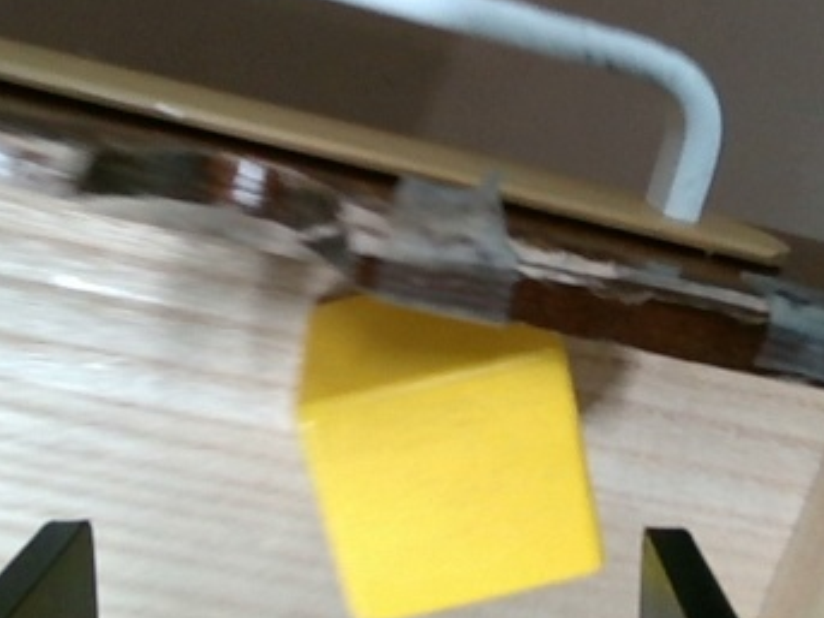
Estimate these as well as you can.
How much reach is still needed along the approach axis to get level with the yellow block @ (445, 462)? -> 0.023 meters
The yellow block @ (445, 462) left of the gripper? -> no
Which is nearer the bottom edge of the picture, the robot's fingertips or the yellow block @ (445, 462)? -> the robot's fingertips
